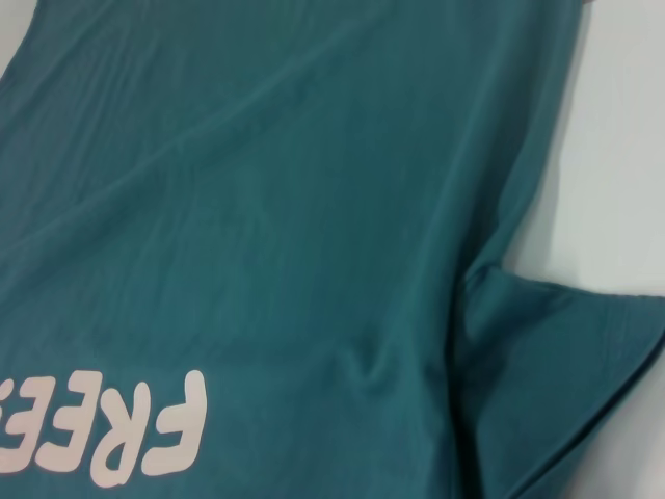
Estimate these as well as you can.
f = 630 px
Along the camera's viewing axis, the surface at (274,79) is 40.3 cm out.
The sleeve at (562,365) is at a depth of 22.7 cm.
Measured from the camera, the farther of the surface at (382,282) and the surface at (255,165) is the surface at (255,165).
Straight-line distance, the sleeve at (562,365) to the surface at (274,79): 26.1 cm.
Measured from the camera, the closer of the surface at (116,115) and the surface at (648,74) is the surface at (648,74).
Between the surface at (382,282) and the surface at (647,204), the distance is 11.1 cm.
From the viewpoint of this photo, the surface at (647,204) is 24.4 cm away.
